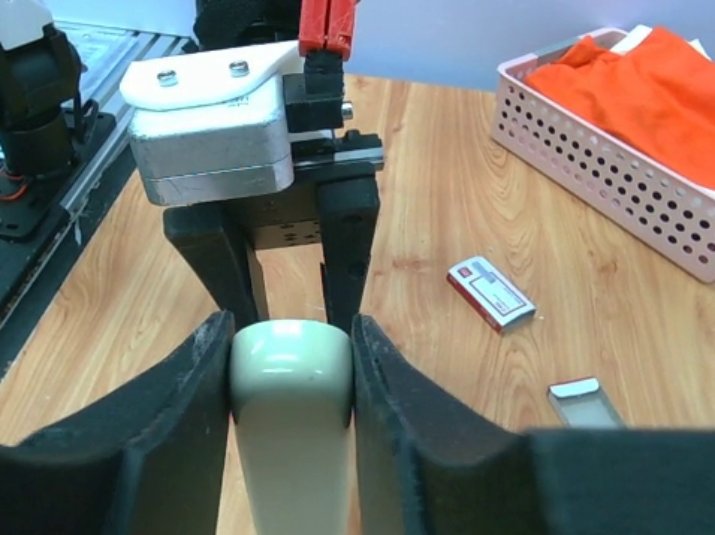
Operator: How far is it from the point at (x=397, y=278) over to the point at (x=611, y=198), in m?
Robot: 0.231
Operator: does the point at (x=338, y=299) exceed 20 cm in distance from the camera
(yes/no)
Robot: Yes.
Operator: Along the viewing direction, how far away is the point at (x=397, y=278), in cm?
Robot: 50.9
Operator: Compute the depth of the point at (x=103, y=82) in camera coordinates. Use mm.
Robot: 678
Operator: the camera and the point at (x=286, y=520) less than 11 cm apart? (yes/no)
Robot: No.
